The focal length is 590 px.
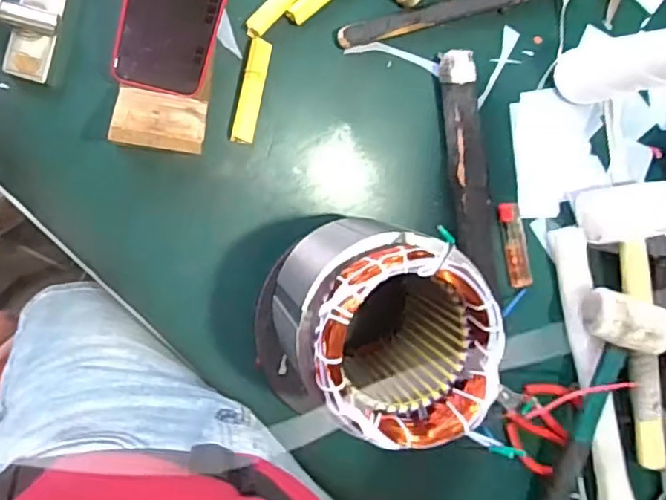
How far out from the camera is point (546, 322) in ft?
2.142

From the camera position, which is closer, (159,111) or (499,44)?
(159,111)

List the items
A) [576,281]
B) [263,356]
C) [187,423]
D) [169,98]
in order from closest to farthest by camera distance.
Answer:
[187,423] → [169,98] → [263,356] → [576,281]

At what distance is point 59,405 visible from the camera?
17.58 inches

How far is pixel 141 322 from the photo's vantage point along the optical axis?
57.2 cm

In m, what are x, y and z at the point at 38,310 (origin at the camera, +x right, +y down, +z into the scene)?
(-0.302, 0.062, 0.585)

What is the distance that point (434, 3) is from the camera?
569 mm

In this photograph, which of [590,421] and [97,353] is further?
[590,421]

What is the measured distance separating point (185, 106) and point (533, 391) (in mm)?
455

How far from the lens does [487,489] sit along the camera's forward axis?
67.6 centimetres

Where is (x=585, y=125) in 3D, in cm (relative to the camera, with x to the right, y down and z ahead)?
(26.6, -13.6, 65.2)

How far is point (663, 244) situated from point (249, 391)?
18.02 inches

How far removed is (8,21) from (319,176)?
0.314 meters

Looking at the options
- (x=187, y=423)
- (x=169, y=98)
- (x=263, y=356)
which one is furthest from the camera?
(x=263, y=356)

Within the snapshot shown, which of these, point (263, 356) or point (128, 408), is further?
point (263, 356)

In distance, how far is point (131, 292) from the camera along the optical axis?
1.818 feet

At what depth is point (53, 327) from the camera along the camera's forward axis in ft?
1.830

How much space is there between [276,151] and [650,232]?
1.264ft

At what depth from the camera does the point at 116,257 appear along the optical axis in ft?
1.795

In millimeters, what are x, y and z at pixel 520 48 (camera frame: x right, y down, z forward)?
(193, -211, 613)

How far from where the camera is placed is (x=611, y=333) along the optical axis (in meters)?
0.612

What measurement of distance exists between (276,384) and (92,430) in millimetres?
200

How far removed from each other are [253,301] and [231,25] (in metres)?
0.265
